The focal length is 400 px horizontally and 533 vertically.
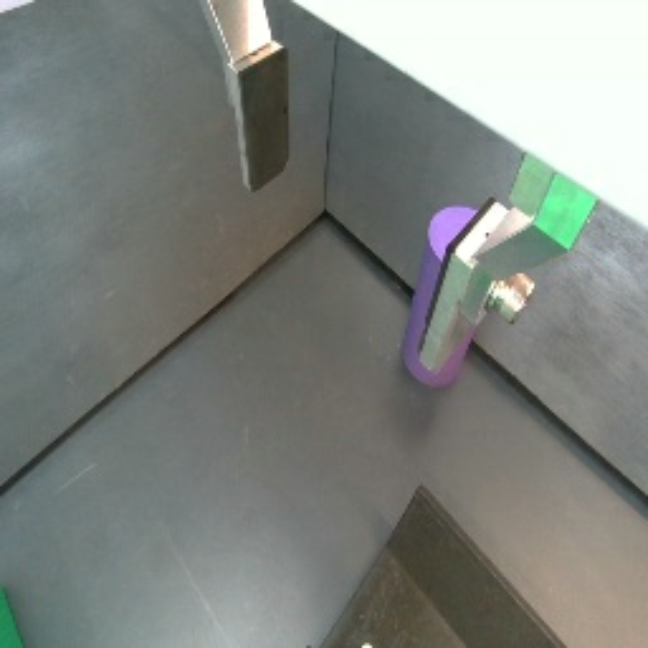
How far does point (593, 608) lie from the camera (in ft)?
0.82

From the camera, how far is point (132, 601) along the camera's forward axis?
0.25 metres

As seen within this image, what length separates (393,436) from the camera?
12.01 inches

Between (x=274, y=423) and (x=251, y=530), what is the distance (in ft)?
0.20

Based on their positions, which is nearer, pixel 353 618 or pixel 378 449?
pixel 353 618

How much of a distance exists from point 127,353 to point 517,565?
0.31 metres

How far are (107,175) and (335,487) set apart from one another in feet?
0.81

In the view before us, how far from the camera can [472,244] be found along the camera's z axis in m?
0.10

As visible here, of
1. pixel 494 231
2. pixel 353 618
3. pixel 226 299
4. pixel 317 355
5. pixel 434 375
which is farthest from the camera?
pixel 226 299

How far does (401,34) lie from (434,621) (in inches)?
9.80

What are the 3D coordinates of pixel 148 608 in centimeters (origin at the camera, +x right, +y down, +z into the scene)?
(-10.7, 13.4, 24.9)

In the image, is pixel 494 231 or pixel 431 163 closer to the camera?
pixel 494 231

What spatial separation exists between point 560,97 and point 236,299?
0.32 meters

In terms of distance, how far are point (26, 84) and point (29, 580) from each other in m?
0.25

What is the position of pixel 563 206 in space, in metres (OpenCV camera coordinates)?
(0.054, -0.020, 0.087)

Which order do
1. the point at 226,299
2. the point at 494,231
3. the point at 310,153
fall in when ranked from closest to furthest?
1. the point at 494,231
2. the point at 226,299
3. the point at 310,153

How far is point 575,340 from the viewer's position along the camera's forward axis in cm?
29.7

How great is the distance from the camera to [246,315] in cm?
35.8

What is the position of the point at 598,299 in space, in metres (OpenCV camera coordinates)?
(0.209, -0.015, 0.291)

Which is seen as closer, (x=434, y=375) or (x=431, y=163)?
(x=434, y=375)

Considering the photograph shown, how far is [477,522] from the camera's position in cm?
27.6

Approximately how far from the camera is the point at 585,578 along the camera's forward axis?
0.851 ft

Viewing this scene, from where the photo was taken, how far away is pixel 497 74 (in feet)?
0.23
